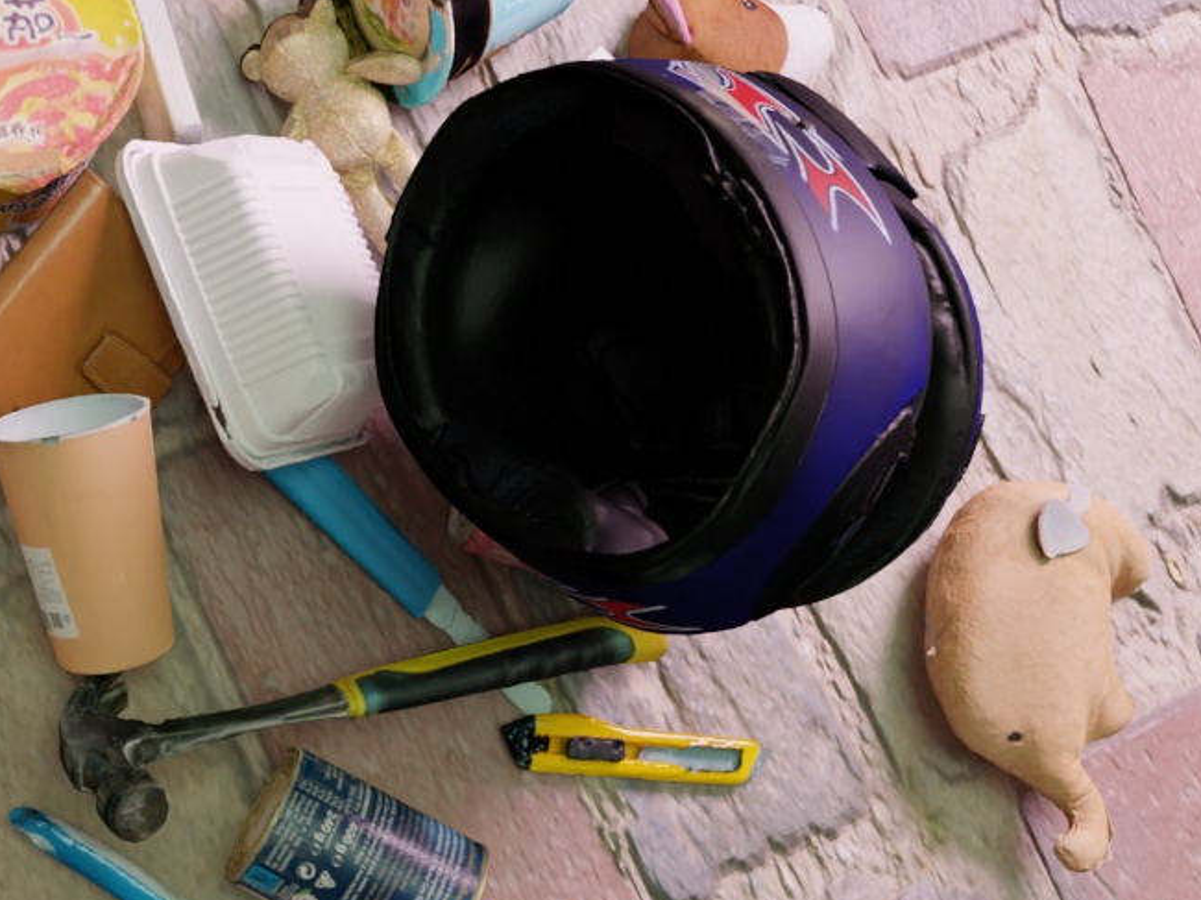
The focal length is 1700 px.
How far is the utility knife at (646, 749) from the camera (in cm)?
92.7
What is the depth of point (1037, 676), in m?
0.938
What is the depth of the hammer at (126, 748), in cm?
84.9
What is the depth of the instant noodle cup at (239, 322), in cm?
85.7
